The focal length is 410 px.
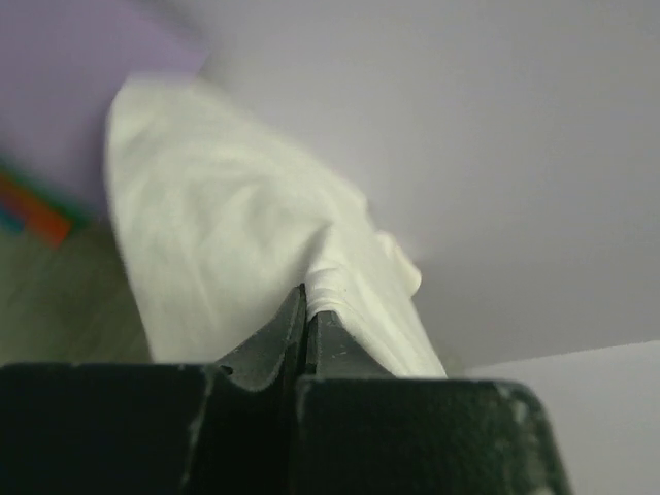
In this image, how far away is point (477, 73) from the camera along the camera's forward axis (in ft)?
1.400

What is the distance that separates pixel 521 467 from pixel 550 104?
510 millimetres

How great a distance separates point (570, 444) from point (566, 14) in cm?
80.7

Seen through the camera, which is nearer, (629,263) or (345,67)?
(345,67)

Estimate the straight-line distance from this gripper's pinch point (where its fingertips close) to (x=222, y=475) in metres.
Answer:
0.106

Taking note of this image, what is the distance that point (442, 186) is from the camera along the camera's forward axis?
558mm

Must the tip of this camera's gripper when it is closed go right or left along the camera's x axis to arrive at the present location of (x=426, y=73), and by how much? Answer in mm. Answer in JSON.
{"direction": "right", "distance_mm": 111}

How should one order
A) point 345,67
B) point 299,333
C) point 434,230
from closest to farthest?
1. point 299,333
2. point 345,67
3. point 434,230

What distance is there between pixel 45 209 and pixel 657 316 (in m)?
0.960

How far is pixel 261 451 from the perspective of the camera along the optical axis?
0.057 meters

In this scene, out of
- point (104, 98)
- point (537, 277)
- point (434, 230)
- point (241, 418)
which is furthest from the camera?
point (537, 277)

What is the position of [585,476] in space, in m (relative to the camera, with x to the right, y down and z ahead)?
(0.498, 0.440, 0.774)

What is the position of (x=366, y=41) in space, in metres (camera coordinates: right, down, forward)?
(0.039, -0.214, 0.413)

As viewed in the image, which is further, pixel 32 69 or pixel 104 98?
pixel 104 98

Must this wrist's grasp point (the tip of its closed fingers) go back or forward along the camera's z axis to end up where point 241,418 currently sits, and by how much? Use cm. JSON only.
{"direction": "back", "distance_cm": 10.2}

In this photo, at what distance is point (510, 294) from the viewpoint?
29.56 inches

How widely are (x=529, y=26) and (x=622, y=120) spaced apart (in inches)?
6.63

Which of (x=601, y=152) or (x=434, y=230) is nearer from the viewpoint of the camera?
(x=601, y=152)

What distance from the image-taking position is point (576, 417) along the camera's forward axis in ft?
2.731

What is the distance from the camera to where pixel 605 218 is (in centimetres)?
57.0

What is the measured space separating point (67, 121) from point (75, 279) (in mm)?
129

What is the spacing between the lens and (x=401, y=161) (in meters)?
0.531

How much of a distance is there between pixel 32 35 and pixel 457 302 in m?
0.734

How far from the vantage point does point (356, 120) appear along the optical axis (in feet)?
1.605

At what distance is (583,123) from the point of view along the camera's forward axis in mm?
458

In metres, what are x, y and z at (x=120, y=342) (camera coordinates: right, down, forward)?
(-0.178, 0.079, 0.342)

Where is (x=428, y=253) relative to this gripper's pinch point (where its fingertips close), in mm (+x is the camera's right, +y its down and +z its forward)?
(174, -13, 530)
